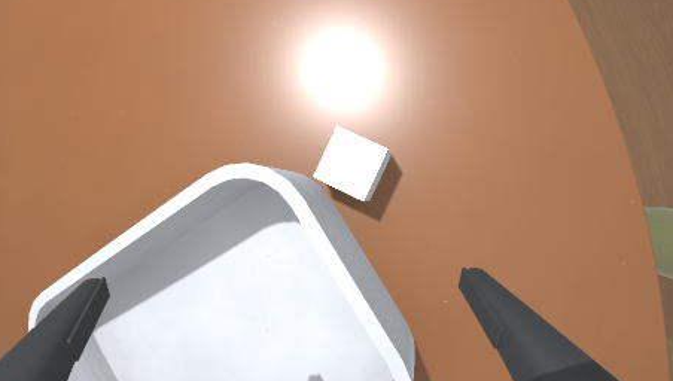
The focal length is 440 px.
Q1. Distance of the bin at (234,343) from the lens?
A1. around 24.8 centimeters

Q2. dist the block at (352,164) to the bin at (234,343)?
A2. around 12.9 centimeters

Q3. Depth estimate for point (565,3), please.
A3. around 21.7 centimeters

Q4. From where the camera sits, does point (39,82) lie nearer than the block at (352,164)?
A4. no

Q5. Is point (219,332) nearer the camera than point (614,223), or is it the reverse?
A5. point (614,223)

